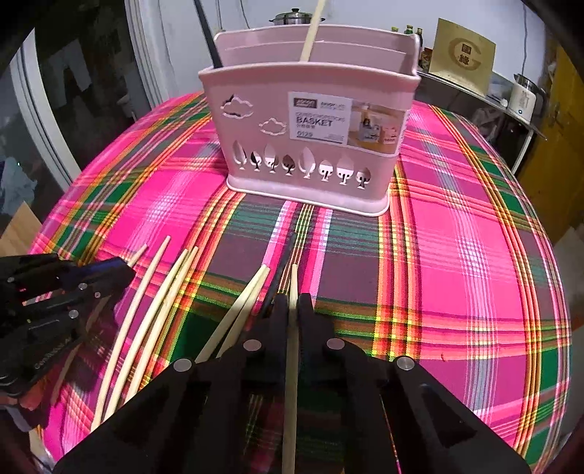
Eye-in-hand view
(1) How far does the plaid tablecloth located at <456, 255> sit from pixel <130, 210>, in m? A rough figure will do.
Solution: It's about 0.30 meters.
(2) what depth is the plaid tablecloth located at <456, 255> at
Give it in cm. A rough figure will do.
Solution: Depth: 14 centimeters.
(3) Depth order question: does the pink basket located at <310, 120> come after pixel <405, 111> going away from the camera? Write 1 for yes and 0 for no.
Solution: 1
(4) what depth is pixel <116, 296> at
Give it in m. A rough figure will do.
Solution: It's 0.13 meters away.
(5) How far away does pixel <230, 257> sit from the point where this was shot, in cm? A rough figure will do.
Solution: 15 centimeters, roughly.
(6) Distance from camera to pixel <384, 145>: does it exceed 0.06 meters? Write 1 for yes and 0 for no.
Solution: 1
